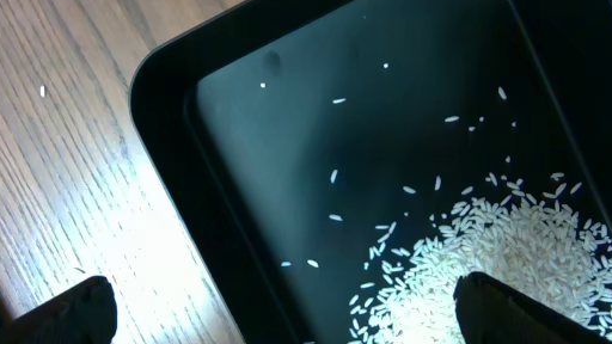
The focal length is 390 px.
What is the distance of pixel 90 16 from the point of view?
186 mm

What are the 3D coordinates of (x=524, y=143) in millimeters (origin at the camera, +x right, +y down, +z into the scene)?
(104, -14, 192)

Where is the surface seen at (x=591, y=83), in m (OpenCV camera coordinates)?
(0.121, -0.038, 0.170)

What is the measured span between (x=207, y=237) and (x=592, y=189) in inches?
7.25

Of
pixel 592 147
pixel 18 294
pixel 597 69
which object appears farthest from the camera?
pixel 18 294

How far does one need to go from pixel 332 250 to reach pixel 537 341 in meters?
0.136

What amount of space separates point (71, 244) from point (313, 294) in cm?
13.4

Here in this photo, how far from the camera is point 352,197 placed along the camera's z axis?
0.196 m

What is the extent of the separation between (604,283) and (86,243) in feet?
0.873

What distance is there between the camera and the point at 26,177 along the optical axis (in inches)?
7.82

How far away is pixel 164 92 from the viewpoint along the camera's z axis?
0.577ft

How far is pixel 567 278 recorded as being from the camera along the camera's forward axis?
0.200 meters

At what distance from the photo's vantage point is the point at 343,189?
0.643 ft

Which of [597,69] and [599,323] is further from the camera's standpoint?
[599,323]

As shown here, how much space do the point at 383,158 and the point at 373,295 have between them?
0.071 metres

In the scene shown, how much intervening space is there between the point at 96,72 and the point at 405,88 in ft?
0.512

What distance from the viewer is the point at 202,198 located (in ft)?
0.601

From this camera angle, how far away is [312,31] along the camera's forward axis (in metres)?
0.186

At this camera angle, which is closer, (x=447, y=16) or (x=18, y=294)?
(x=447, y=16)

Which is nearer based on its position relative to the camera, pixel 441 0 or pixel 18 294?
pixel 441 0

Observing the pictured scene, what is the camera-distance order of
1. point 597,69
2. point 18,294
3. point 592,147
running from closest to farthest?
point 597,69 < point 592,147 < point 18,294

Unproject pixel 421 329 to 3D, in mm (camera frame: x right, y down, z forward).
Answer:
(59, 80, 205)

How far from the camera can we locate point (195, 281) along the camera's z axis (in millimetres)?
207
